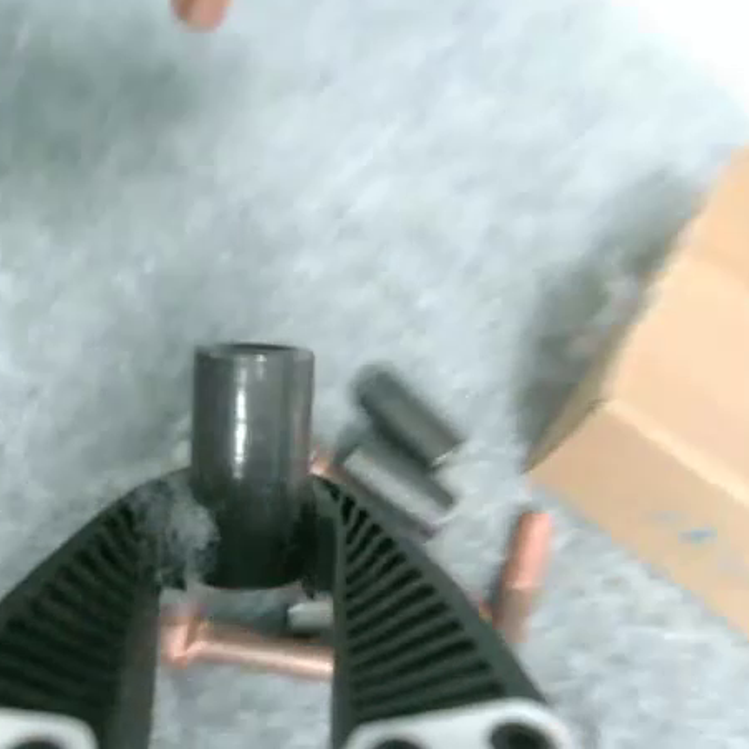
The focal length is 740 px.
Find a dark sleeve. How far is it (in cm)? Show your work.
Location: (252, 443)
Opposite edges: (190, 465), (308, 467)
Span in pixels = √((308 − 190)² + (467 − 465)²) = 118 px
Real span ≈ 1.8 cm
Depth = focal length × real span ÷ span in pixels = 740 × 1.8 ÷ 118 = 11.3 cm
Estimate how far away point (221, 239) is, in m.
0.277
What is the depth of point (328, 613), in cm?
19.8
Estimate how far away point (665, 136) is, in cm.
35.5
